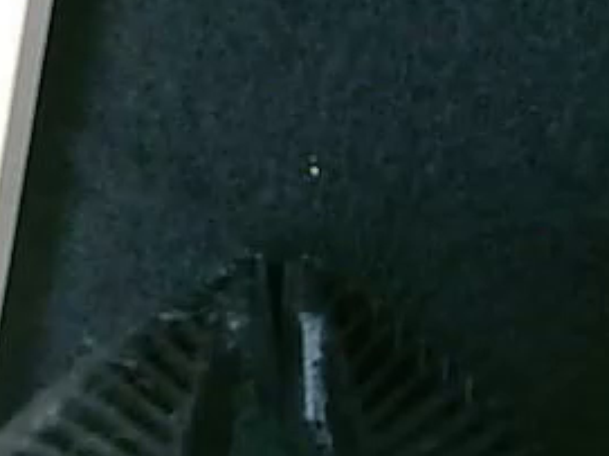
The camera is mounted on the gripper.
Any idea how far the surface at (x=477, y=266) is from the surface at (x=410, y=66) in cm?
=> about 2.5 centimeters
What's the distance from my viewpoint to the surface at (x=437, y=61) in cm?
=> about 11.2 centimeters
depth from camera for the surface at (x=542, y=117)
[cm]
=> about 11.4 centimeters
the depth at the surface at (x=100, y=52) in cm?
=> about 11.4 centimeters
